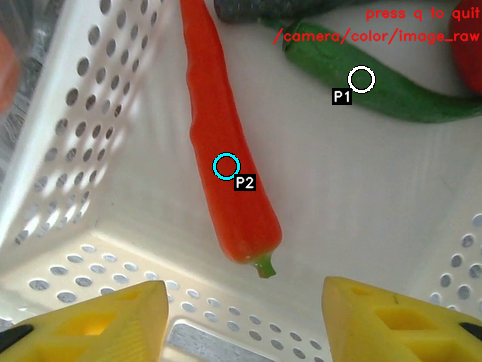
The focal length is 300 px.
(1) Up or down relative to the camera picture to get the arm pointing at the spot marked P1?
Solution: up
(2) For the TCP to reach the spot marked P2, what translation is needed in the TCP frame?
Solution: 1cm to the left, then 0cm up, then 9cm forward
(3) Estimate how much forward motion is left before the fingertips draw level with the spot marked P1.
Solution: 11cm
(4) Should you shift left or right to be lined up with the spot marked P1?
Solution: right
